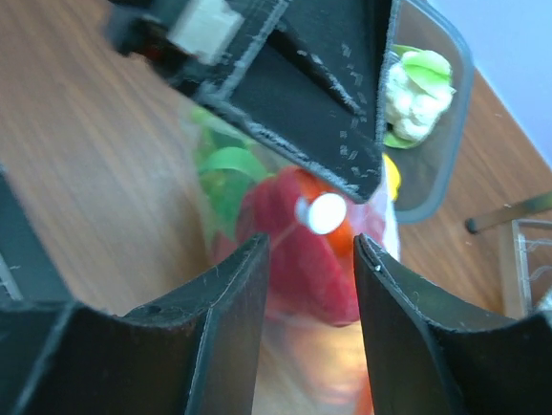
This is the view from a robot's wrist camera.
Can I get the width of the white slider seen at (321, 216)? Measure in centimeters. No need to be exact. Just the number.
2
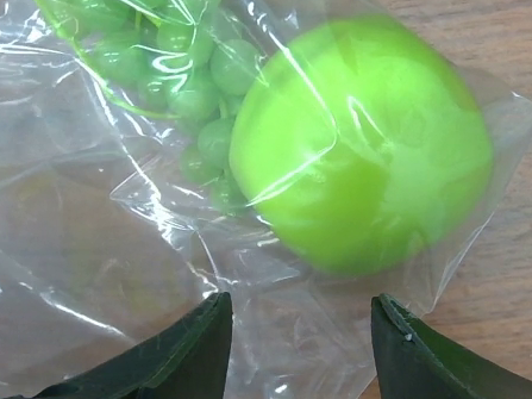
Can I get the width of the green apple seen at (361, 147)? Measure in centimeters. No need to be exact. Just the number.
8
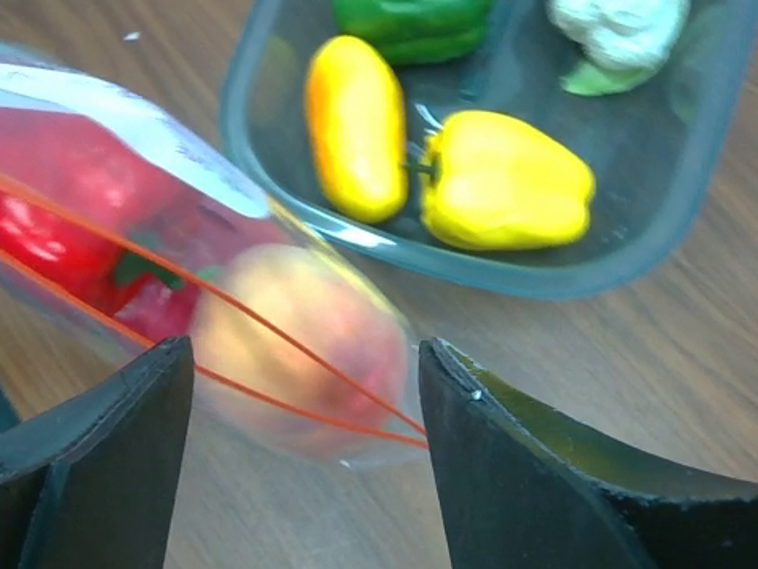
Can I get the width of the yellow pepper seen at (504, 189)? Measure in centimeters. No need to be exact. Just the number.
9
